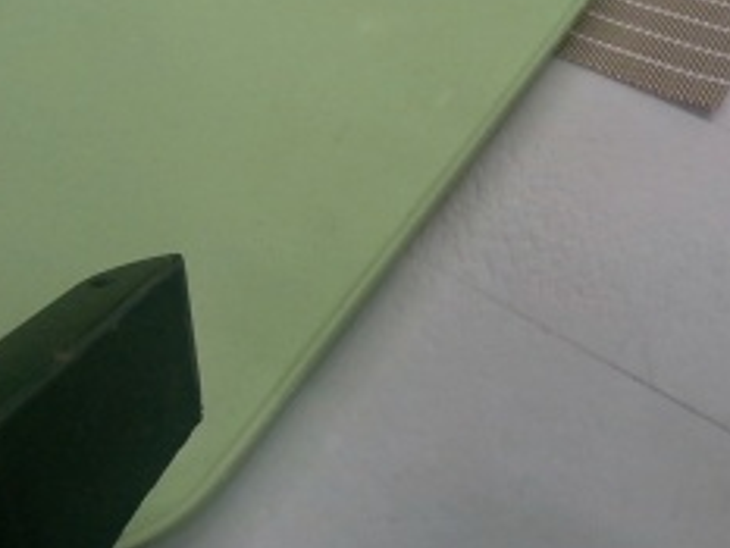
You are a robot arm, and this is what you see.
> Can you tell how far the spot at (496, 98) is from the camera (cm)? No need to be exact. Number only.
23
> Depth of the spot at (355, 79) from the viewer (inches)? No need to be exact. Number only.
9
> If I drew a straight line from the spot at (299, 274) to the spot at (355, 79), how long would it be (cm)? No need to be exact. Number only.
8
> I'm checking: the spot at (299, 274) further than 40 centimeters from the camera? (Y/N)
N
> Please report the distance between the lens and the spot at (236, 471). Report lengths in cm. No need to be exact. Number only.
19
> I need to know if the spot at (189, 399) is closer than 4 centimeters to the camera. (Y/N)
N
